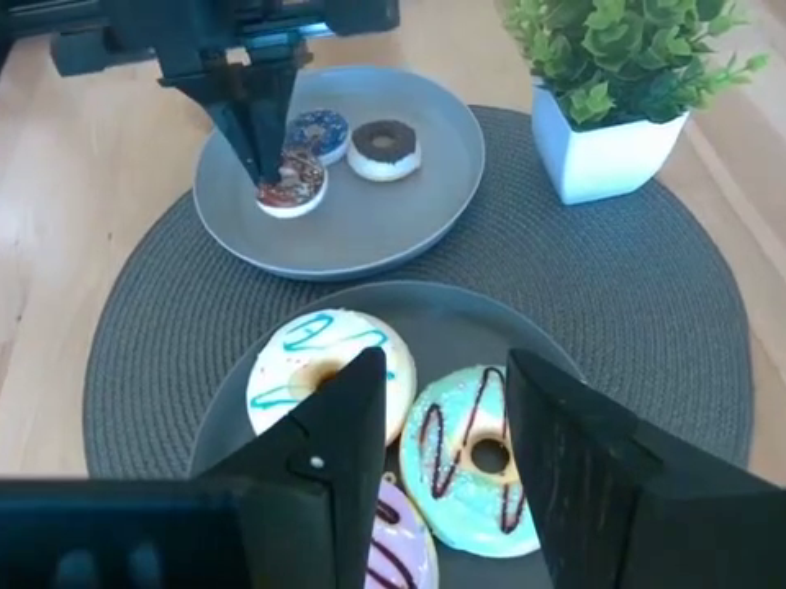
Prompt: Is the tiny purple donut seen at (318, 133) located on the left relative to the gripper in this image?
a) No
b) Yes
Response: b) Yes

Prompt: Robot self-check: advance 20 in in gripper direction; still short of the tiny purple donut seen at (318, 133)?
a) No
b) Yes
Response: a) No

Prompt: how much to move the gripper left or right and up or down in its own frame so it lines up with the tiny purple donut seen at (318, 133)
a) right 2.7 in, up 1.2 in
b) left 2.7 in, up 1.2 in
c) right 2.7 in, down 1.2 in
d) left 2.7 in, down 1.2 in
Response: b) left 2.7 in, up 1.2 in

